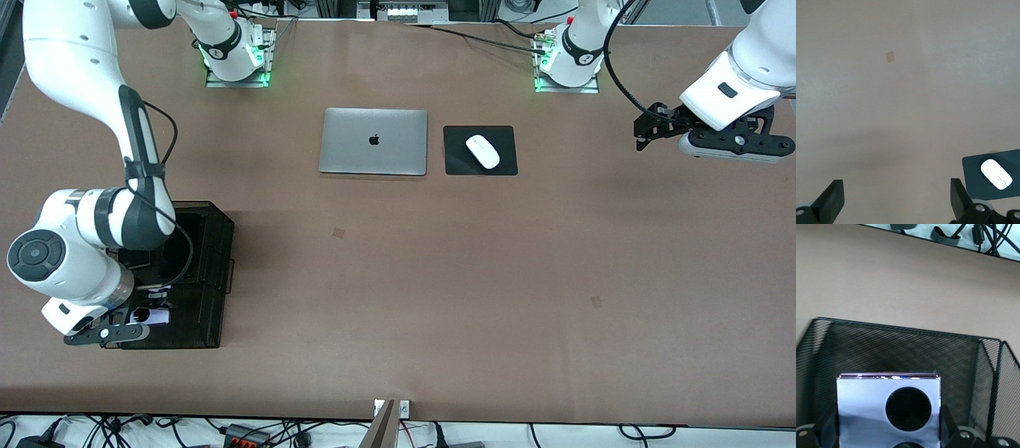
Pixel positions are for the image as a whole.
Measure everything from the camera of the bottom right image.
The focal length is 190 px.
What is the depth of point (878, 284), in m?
0.297
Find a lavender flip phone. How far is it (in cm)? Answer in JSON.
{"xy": [889, 416], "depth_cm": 13.6}
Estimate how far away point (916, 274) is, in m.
0.305
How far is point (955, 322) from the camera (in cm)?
31.8
